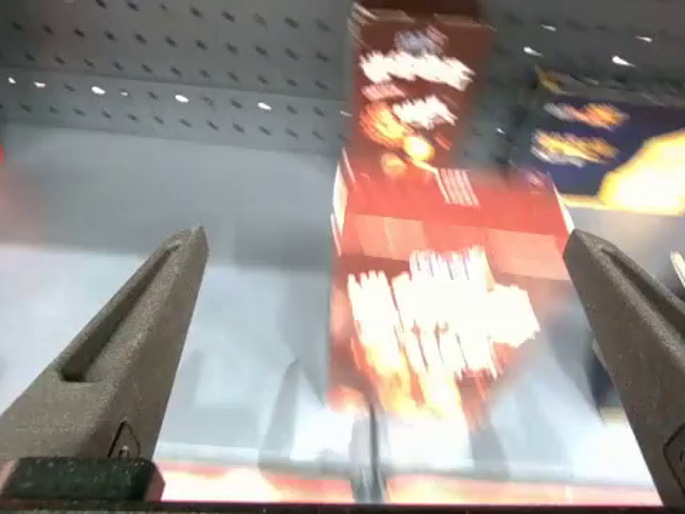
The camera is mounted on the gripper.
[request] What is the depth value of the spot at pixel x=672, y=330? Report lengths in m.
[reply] 0.087 m or so.
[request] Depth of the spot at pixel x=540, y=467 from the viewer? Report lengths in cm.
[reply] 26.2 cm from the camera.
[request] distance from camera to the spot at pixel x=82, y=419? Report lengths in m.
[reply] About 0.069 m.
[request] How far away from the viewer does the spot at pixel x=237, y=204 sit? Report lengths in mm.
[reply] About 397 mm from the camera.
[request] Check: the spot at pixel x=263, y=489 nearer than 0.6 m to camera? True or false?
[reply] true
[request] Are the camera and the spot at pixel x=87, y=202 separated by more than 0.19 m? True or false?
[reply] true
